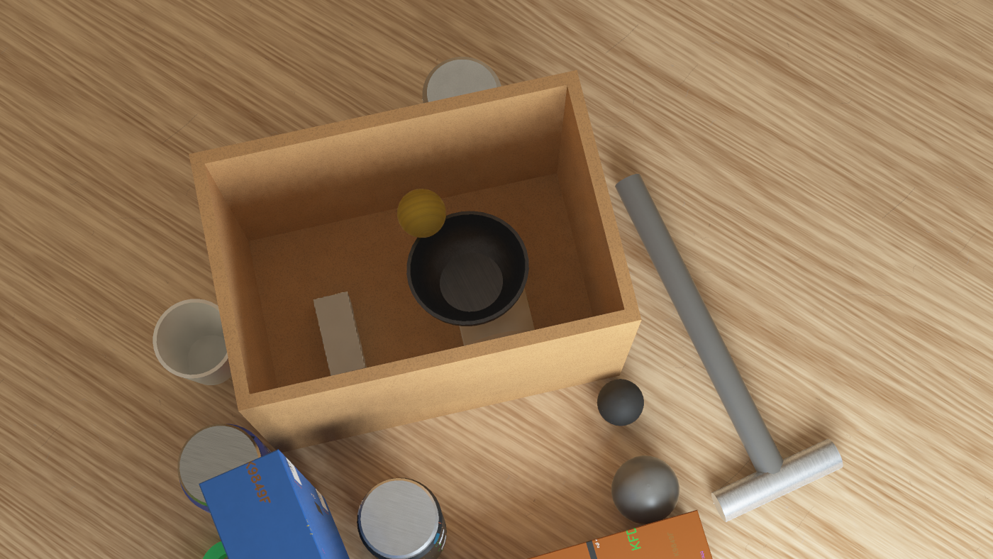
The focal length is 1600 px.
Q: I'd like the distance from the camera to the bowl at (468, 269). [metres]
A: approx. 1.34 m
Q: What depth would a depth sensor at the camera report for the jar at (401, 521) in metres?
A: approx. 1.22 m
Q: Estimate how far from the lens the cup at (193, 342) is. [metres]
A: approx. 1.38 m
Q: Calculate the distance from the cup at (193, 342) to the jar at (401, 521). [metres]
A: approx. 0.28 m
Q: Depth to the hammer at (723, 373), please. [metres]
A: approx. 1.36 m
